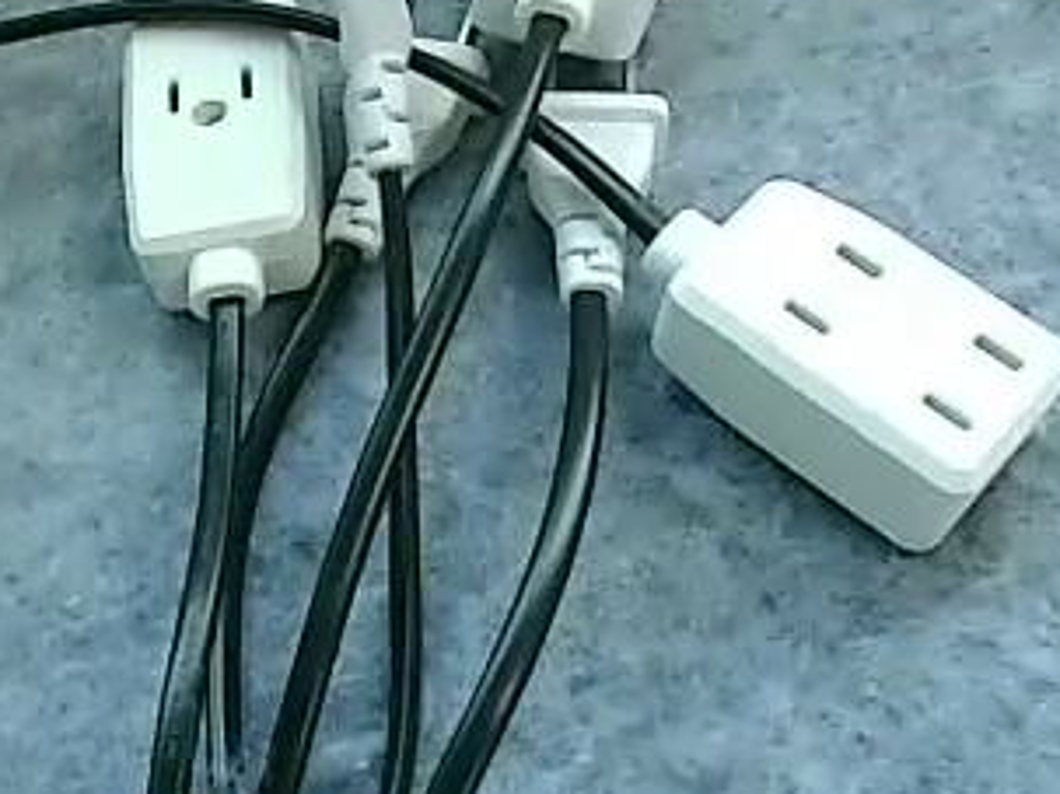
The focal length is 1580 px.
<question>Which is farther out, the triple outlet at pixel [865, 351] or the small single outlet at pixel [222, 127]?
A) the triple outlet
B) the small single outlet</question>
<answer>B</answer>
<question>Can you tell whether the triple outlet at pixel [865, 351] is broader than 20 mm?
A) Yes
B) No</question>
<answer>A</answer>
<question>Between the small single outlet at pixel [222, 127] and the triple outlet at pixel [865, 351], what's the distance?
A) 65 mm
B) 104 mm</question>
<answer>B</answer>
